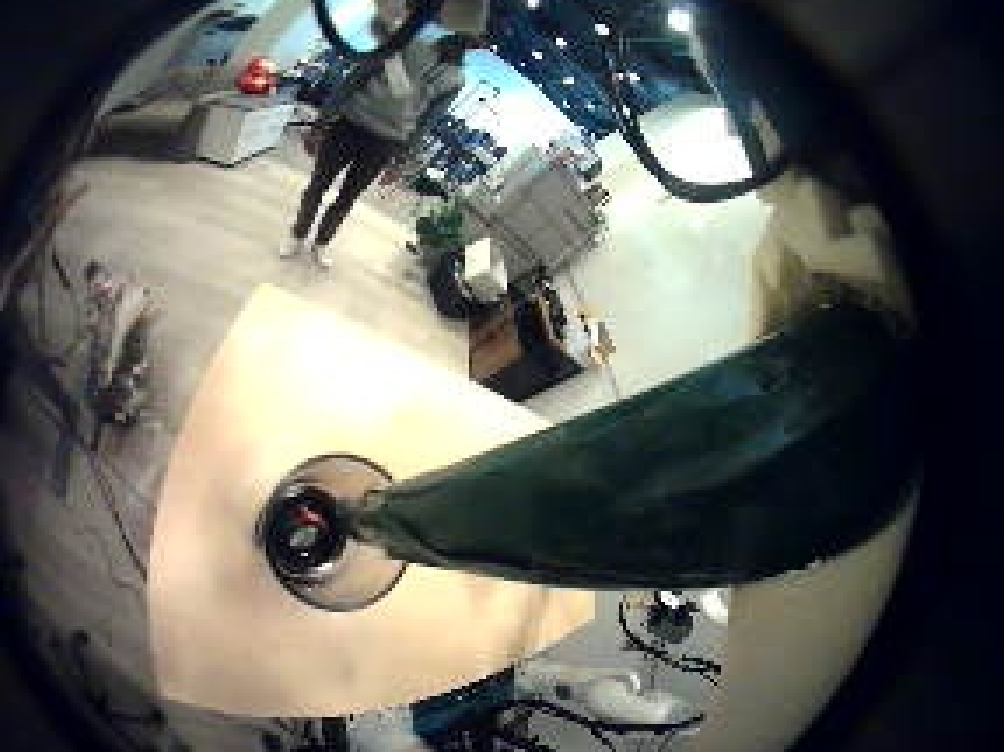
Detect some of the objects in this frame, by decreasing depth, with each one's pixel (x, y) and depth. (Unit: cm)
gray cabinet: [540, 211]; 168.6 cm
green potted plant: [439, 232]; 158.4 cm

